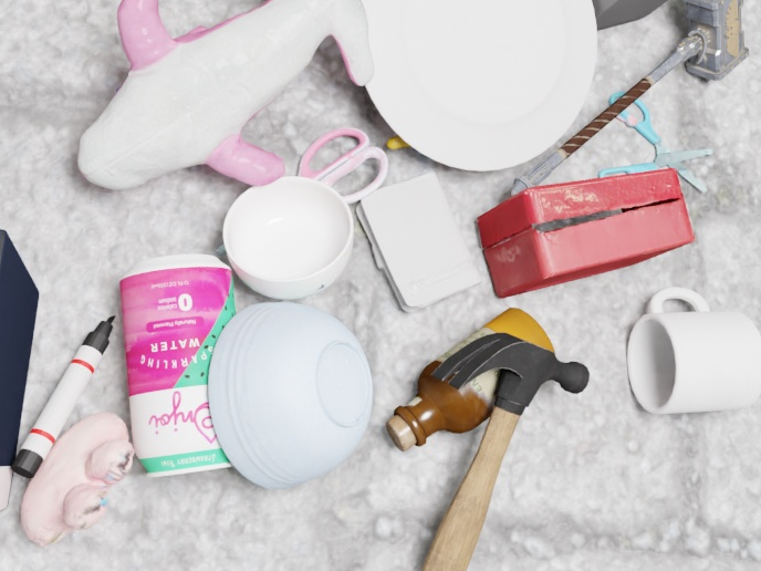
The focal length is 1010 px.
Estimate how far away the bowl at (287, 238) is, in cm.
83.7
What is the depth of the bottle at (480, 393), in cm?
87.7
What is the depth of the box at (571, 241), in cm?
90.6
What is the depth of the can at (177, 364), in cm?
80.3
